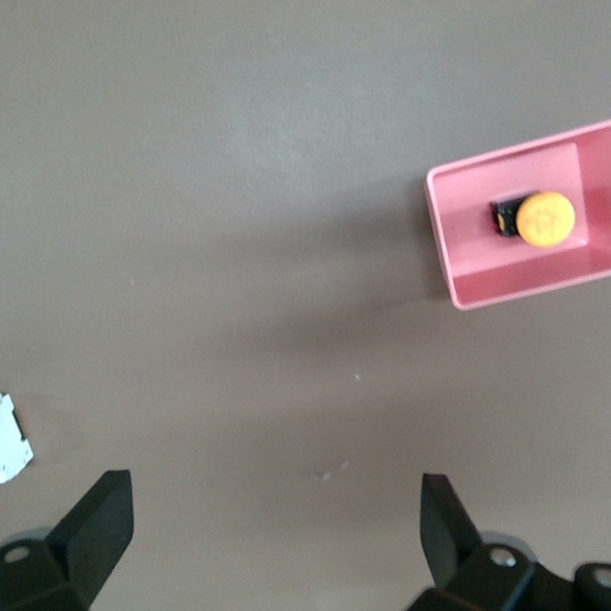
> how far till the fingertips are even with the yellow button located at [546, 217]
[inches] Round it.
Approx. 8 inches.
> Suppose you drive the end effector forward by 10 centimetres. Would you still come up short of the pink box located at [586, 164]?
yes
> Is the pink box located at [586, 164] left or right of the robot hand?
The pink box located at [586, 164]? right.
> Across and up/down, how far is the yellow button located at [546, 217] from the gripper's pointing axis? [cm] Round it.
It's 18 centimetres right and 10 centimetres up in the gripper's frame.
